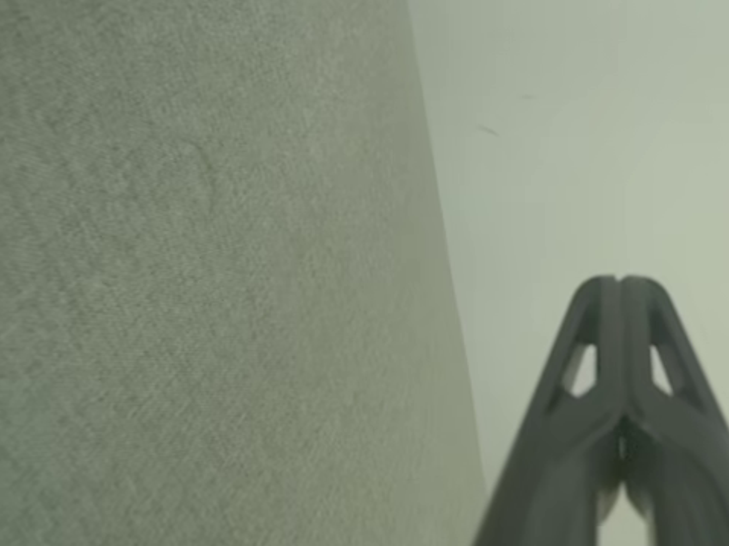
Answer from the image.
direct distance point [323, 34]–point [279, 414] (meters) = 0.140
depth at point [323, 34] (meters) = 0.291
point [107, 168] distance from lens (meters) = 0.192
real distance point [436, 35] to point [101, 479] (meters) = 0.477
point [279, 414] vs point [113, 259] depth delta (meters) = 0.072
